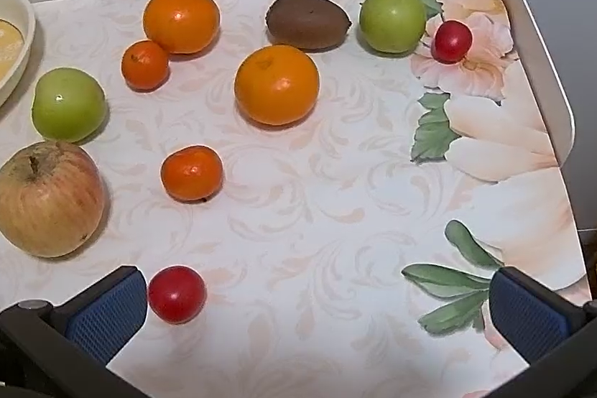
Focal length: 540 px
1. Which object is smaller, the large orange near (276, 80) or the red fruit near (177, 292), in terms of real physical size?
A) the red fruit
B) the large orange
A
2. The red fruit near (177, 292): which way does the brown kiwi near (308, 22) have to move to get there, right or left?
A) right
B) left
B
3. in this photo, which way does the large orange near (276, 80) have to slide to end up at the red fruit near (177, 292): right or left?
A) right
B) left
B
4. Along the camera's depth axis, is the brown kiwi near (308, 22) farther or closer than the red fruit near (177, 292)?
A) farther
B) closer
A
